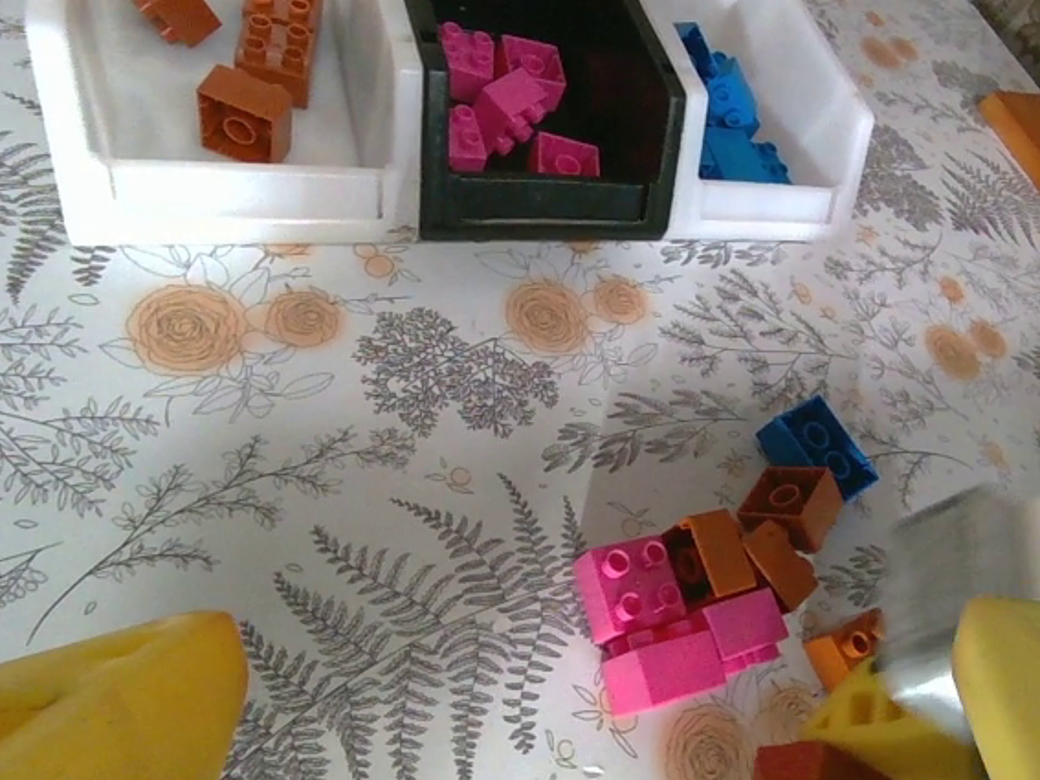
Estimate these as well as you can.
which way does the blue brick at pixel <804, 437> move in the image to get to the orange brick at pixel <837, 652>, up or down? down
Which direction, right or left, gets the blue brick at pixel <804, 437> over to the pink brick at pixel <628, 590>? left
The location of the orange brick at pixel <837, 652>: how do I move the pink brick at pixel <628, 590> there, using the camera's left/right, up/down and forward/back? right 8.4 centimetres, down 3.1 centimetres and forward 2.1 centimetres
